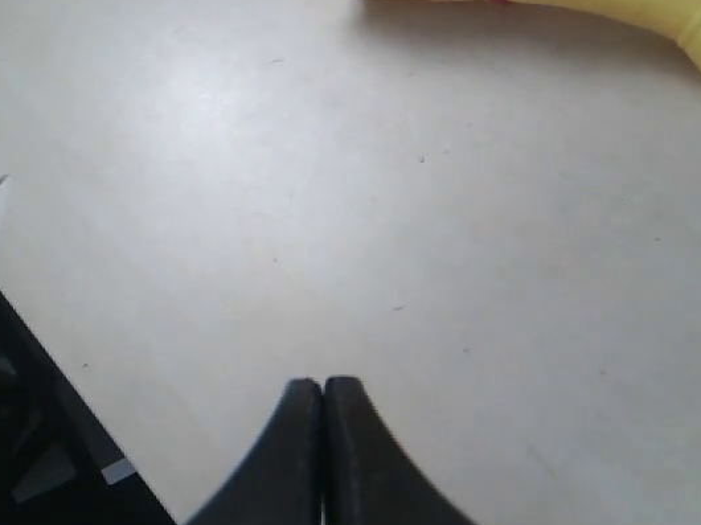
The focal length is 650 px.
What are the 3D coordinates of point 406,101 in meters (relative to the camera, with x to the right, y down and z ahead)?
(0.032, -0.092, 0.372)

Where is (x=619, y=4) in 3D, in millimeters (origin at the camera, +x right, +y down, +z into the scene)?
(125, -121, 311)

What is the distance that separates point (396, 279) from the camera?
0.346 m

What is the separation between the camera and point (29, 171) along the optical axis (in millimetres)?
448

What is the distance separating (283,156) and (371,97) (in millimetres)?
62

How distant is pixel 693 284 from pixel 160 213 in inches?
11.57

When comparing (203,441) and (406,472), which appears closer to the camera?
(406,472)

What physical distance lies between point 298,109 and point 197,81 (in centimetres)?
7.9

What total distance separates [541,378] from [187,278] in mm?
206

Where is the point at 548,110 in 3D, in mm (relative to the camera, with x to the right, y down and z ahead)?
(103, -79, 345)

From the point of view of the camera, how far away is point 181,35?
43.8 cm

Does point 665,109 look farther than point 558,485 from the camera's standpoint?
Yes

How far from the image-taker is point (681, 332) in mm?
299

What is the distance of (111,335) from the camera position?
1.286 feet

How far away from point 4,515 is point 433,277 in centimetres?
39.3

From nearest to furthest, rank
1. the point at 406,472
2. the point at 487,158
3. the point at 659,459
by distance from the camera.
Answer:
the point at 406,472, the point at 659,459, the point at 487,158

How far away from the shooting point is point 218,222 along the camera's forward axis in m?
0.389

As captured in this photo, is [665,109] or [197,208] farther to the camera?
[197,208]

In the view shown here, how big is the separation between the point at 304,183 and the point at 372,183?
4.1 centimetres

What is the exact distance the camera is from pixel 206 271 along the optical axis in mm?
383

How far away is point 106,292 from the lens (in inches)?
15.80

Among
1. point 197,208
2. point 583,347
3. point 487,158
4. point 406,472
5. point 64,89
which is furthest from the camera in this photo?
point 64,89

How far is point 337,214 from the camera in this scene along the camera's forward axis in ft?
1.202
